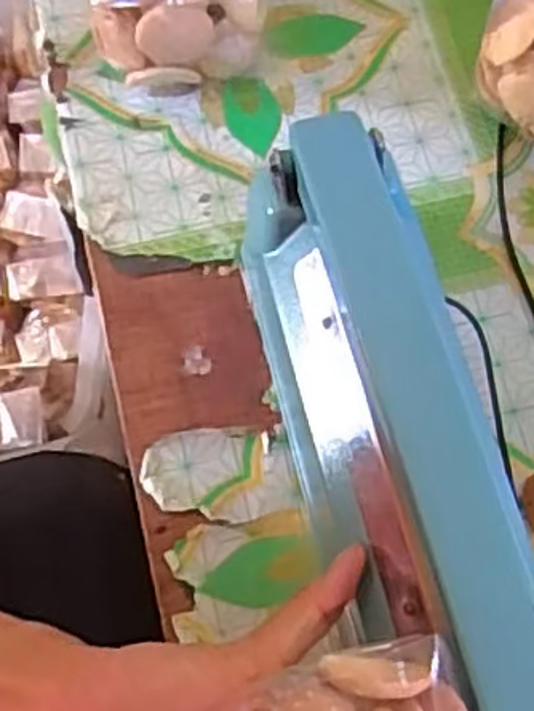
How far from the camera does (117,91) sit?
528 millimetres

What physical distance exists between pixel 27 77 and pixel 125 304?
0.77m

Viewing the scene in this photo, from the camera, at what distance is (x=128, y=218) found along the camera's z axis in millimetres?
496

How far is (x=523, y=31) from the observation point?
432 mm

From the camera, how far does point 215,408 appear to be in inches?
17.72

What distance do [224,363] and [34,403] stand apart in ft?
1.60

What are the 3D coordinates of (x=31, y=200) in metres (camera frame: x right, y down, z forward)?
(-0.258, -0.175, 1.106)

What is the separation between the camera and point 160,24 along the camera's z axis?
474 mm

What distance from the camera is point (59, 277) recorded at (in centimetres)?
105.7

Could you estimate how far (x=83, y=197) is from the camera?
50.6cm

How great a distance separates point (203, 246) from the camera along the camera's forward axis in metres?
0.48

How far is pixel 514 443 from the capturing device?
0.43m

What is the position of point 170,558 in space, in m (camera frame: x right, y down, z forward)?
(-0.040, 0.089, 0.423)

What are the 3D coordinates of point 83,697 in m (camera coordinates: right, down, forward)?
(-0.057, 0.110, 0.316)
